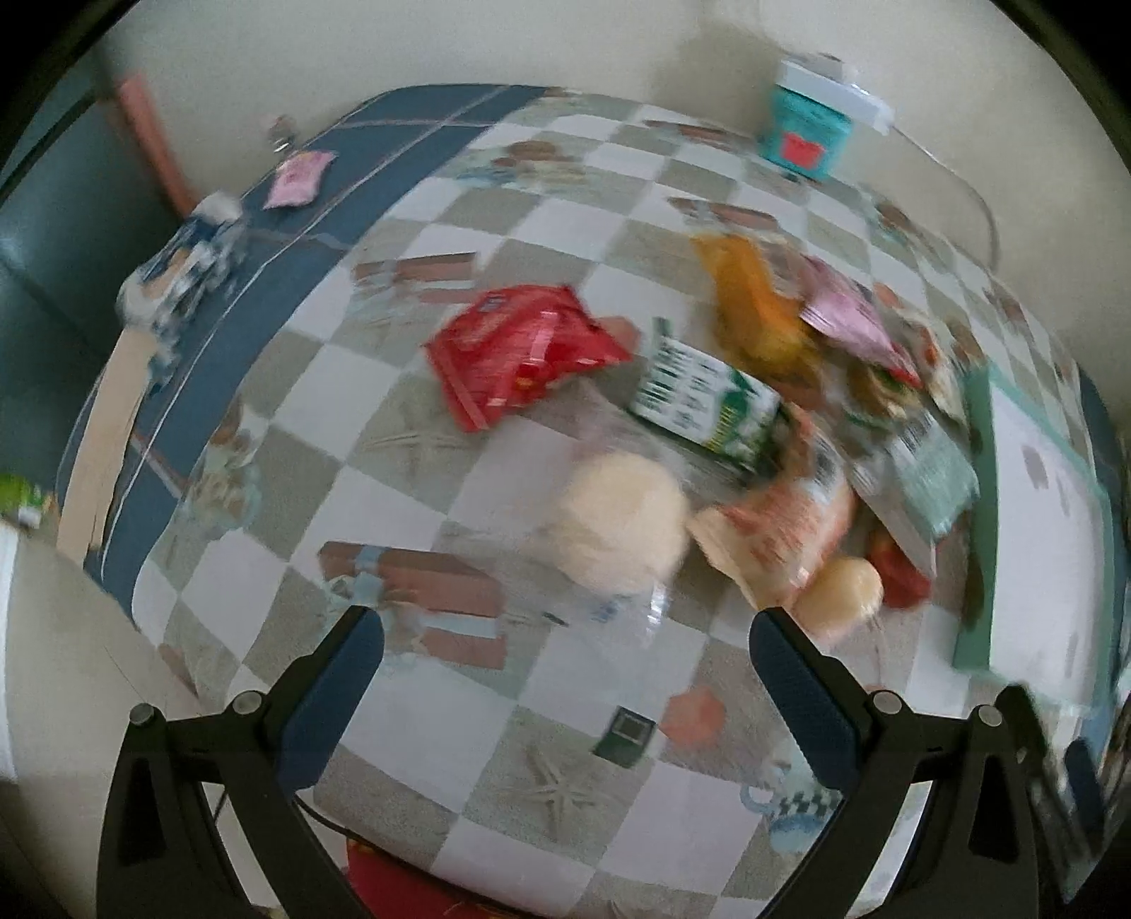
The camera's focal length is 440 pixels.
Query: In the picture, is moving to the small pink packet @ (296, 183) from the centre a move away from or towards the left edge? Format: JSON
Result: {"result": "towards"}
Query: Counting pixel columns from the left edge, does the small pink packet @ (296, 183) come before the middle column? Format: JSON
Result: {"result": "yes"}
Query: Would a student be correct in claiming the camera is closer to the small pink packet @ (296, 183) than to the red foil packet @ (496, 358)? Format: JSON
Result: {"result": "no"}
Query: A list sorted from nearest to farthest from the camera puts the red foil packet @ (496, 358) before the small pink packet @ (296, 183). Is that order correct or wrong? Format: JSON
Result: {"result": "correct"}
